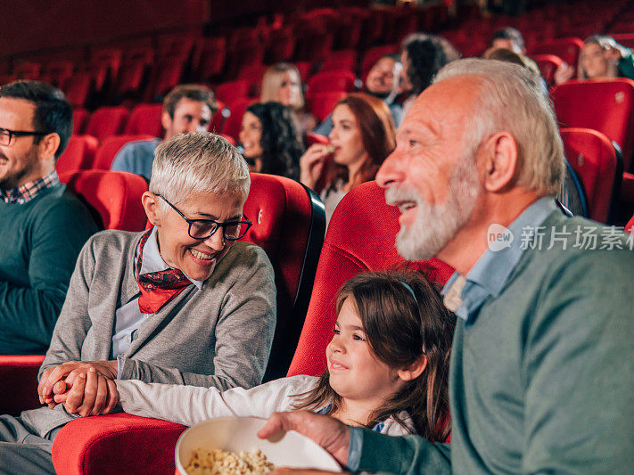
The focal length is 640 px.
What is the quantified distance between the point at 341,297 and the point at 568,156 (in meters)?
1.04

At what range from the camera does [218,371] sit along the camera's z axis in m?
1.10

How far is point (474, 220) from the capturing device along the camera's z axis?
68 centimetres

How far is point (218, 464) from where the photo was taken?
2.34 feet

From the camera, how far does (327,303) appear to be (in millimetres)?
1179

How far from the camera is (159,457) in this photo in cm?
96

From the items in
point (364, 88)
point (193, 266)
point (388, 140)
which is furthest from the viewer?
point (364, 88)

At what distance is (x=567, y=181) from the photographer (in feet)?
4.89

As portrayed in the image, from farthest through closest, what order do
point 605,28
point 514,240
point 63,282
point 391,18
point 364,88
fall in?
point 391,18 > point 605,28 > point 364,88 > point 63,282 > point 514,240

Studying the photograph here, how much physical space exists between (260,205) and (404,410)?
0.55 m

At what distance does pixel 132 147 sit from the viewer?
2656 mm

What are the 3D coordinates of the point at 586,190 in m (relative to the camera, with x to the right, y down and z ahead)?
(0.74, -0.13, 1.75)

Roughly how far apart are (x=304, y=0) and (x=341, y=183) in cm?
813

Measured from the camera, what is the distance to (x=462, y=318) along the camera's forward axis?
2.34 feet

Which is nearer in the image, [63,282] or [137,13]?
[63,282]

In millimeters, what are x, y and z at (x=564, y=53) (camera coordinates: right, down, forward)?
(1584, -1183, 4078)

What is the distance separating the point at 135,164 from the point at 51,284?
1302mm

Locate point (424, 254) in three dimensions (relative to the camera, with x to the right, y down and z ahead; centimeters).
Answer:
(12, 2, 71)

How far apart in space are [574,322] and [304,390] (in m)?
0.60

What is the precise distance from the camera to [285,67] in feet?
11.0

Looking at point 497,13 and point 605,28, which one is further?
point 497,13

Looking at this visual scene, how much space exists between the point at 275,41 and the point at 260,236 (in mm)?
5678

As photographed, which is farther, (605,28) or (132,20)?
(132,20)
